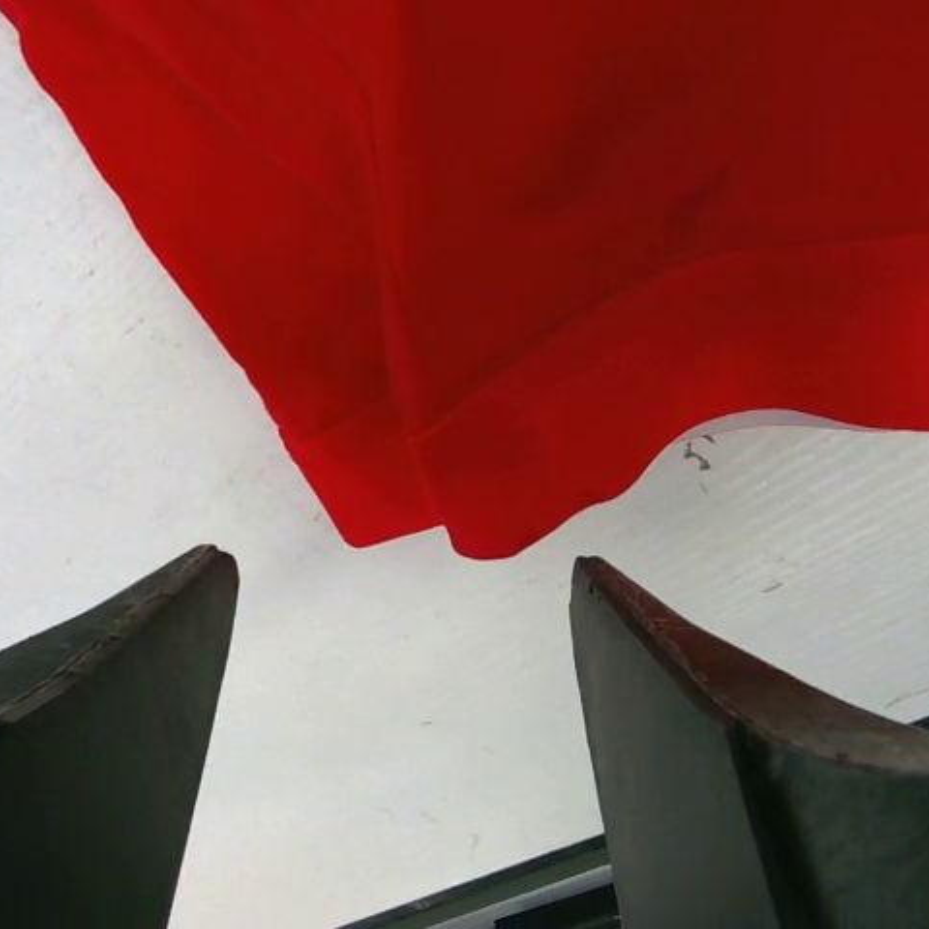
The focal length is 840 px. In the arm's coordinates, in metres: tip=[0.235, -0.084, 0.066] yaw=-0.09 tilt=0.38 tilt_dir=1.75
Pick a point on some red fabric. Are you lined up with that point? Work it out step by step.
Red fabric: pixel (542, 231)
Spot straight below the gripper: (413, 509)
Offset right in the image ≈ 0.022 m
Offset up in the image ≈ 0.052 m
Image right, in the arm's axes = (cos(yaw), sin(yaw)) = (cos(-0.09), sin(-0.09)) = (0.996, -0.090)
Image up, in the arm's axes = (-sin(yaw), cos(yaw)) = (0.090, 0.996)
Move = offset right · image right + offset up · image up = 0.022 · (0.996, -0.090) + 0.052 · (0.090, 0.996) = (0.027, 0.050) m
New position = tip + move = (0.235, -0.084) + (0.027, 0.050) = (0.262, -0.034) m
Distance to move = √(0.027² + 0.050²) = 0.057 m
Lined up (within 0.02 m)? 0.057 ≥ 0.02, so no
